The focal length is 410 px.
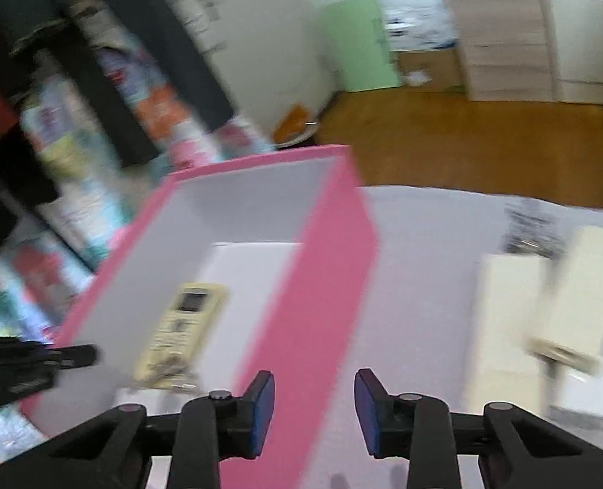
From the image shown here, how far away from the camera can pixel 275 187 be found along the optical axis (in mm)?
381

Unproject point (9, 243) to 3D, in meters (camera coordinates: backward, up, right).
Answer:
(-0.738, 0.022, -0.636)

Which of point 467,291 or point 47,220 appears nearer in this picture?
point 467,291

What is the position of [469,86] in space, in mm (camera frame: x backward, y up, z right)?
(-1807, 793, 809)

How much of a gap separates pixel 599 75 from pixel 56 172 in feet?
6.69

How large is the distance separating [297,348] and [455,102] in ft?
6.51

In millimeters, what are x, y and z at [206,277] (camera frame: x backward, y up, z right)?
(-448, -36, -104)

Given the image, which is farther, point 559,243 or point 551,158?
point 551,158

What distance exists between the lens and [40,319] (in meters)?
0.78

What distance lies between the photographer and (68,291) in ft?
2.89

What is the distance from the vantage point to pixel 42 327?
2.584ft

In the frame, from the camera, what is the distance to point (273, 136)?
164.3 cm

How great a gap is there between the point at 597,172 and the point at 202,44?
162.4 centimetres

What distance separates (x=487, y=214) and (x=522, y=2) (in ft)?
5.33

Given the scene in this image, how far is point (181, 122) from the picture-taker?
1117 mm

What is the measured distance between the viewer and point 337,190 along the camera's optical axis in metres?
0.30

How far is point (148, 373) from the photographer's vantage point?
0.35 metres

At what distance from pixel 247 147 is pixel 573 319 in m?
1.19

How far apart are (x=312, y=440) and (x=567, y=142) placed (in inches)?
65.70

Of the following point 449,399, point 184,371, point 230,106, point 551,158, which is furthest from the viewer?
point 551,158

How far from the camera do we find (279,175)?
1.208 feet

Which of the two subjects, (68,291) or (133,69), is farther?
(133,69)

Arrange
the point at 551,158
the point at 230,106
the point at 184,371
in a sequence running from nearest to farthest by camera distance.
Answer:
the point at 184,371
the point at 230,106
the point at 551,158
